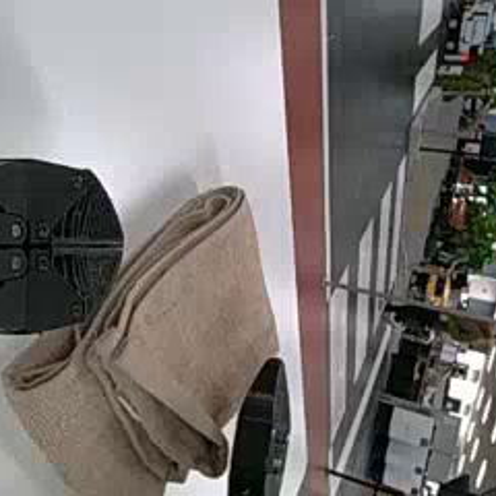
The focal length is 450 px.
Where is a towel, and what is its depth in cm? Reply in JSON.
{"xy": [127, 385], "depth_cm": 26.8}
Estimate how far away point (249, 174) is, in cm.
44.5
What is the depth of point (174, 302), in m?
0.299
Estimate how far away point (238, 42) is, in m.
0.381
